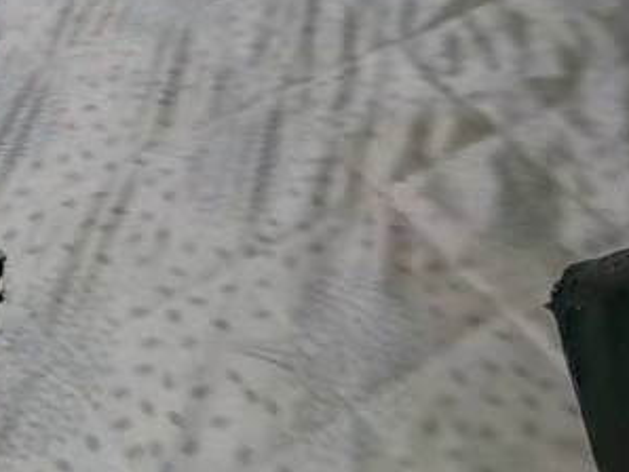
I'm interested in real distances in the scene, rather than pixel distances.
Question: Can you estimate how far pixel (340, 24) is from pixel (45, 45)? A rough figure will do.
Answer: 19 cm

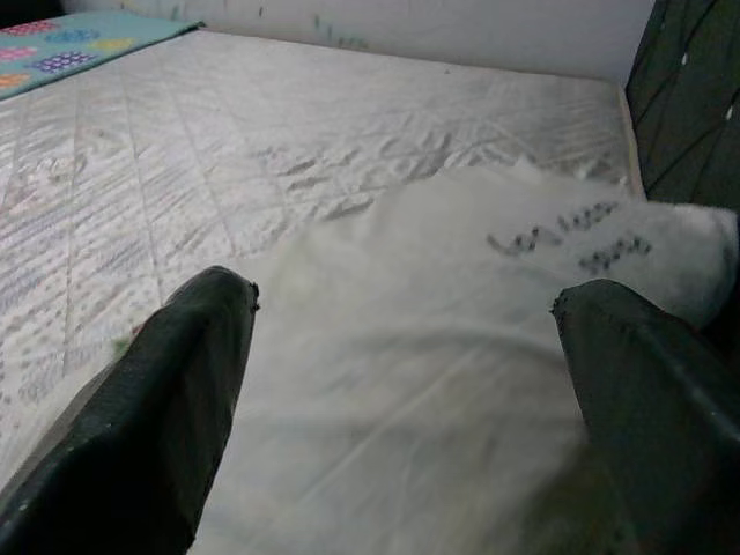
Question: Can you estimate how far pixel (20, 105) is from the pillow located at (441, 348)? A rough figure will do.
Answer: 110 cm

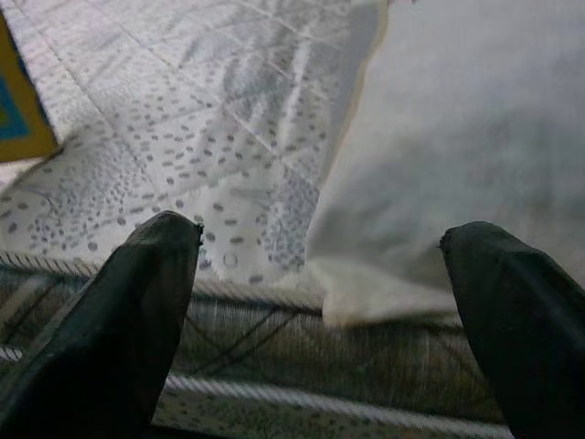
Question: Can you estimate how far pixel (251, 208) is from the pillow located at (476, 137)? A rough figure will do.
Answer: 15 cm

